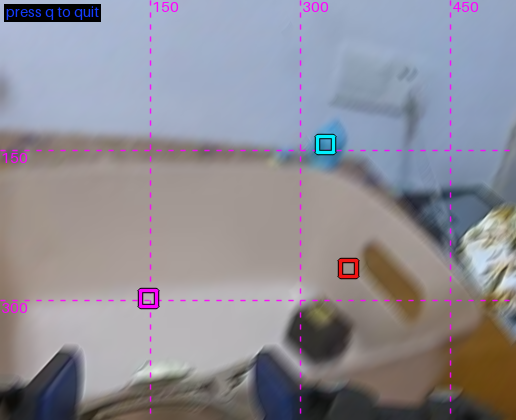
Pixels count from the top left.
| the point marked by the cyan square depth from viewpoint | 71 centimetres |
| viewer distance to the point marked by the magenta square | 41 centimetres |
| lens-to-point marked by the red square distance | 42 centimetres |
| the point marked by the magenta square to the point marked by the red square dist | 16 centimetres |
